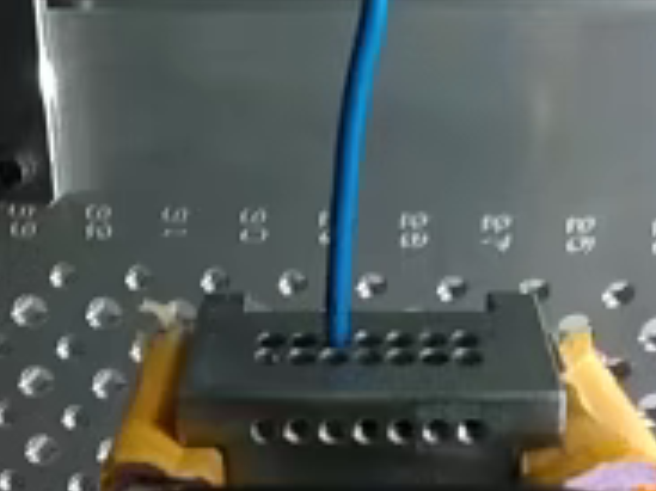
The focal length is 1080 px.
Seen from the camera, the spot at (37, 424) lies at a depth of 29.3 cm.
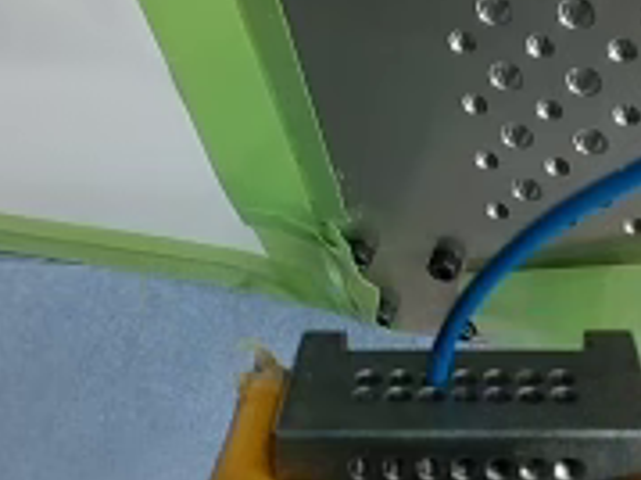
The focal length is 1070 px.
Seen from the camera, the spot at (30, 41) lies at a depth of 34.1 cm.
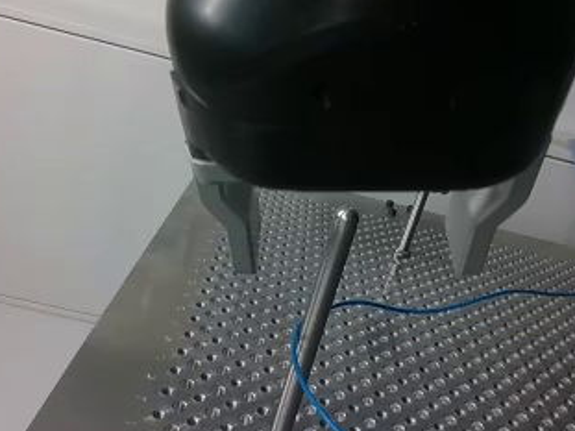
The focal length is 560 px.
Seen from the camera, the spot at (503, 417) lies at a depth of 39.9 cm.
